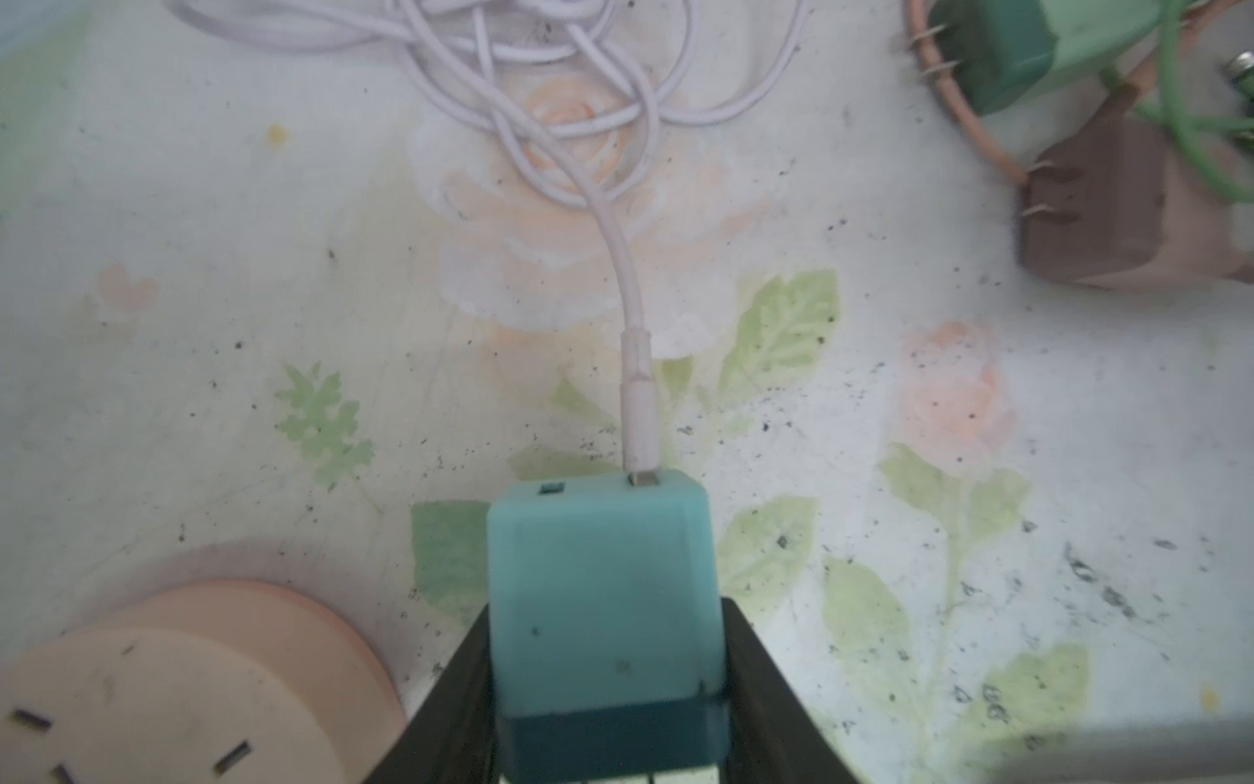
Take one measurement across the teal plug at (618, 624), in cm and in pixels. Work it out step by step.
Physical span ≈ 3.9 cm
Opposite edges: (490, 636), (721, 616)
Apparent span = √((721 − 490)² + (636 − 616)²) = 232 px
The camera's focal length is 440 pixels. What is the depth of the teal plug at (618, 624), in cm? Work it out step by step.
Depth = focal length × physical span ÷ apparent span = 440 × 3.9 ÷ 232 = 7.4 cm
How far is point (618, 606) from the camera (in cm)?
7.3
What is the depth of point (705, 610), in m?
0.07
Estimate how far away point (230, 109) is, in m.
0.13
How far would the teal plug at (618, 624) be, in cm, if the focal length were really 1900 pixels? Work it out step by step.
Depth = focal length × physical span ÷ apparent span = 1900 × 3.9 ÷ 232 = 31.9 cm
